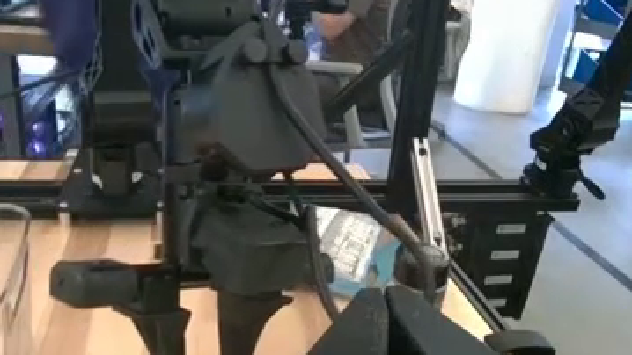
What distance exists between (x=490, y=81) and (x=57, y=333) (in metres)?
3.882

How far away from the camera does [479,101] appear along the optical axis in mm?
4074

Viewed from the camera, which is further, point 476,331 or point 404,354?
point 476,331

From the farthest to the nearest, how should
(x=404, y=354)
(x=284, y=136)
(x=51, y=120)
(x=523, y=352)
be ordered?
(x=51, y=120) > (x=523, y=352) > (x=284, y=136) > (x=404, y=354)

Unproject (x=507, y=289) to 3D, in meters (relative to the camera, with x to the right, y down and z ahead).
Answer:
(0.288, 0.168, 0.835)

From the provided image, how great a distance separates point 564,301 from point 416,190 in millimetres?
1723

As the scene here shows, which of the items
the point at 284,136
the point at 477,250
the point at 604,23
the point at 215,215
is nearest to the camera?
the point at 284,136

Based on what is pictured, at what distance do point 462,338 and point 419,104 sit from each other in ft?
2.136

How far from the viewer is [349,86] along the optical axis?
69.2 centimetres

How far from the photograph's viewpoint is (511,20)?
3.813 m

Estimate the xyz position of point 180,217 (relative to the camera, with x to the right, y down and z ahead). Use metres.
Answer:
(-0.082, 0.024, 0.349)

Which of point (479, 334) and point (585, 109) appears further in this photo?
point (585, 109)

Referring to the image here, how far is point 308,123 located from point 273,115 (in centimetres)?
1.9

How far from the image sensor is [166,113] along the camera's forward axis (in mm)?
351

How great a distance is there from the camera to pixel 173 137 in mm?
348

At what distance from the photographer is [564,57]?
13.644ft

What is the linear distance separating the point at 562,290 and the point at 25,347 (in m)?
2.180

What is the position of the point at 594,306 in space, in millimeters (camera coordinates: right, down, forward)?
(1078, 501, 2134)

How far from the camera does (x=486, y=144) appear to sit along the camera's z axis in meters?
3.527

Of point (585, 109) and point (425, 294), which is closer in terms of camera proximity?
point (425, 294)

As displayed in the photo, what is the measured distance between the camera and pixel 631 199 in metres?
3.176

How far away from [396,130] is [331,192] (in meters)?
0.123

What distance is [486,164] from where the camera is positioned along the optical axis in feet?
10.575
